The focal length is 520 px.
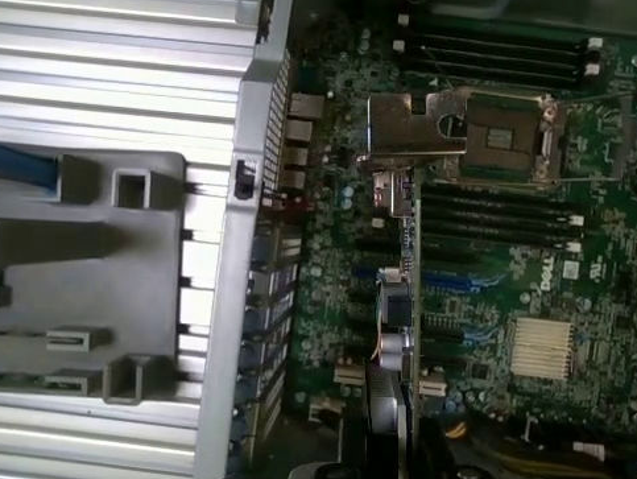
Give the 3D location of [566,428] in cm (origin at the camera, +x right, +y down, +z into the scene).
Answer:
(18.9, 14.4, 38.4)

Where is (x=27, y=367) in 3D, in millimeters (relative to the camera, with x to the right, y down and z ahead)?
(-243, 107, 447)

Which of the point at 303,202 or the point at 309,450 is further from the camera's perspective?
the point at 303,202

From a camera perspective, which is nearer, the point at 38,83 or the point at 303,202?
the point at 303,202

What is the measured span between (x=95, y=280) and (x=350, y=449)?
0.382 meters

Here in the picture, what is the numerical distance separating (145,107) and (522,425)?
0.401m

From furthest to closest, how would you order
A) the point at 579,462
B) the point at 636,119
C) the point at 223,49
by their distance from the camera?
the point at 223,49
the point at 636,119
the point at 579,462

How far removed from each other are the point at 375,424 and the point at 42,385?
1.275 ft

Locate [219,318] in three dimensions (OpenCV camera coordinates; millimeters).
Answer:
(-49, 40, 263)

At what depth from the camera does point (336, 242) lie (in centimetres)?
40.9

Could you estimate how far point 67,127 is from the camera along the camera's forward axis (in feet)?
1.487

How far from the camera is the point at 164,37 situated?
0.445m

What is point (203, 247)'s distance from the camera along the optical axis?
442mm

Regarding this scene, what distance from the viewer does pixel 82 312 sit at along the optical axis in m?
0.444

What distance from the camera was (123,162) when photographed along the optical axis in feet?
1.454

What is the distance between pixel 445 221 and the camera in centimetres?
39.8

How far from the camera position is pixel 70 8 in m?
0.453

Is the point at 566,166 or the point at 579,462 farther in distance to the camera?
the point at 566,166

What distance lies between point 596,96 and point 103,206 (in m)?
0.407

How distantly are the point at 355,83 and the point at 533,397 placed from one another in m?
0.282

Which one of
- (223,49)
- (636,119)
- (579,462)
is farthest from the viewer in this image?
(223,49)

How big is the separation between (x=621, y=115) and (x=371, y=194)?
205 millimetres

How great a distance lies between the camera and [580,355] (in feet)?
1.284
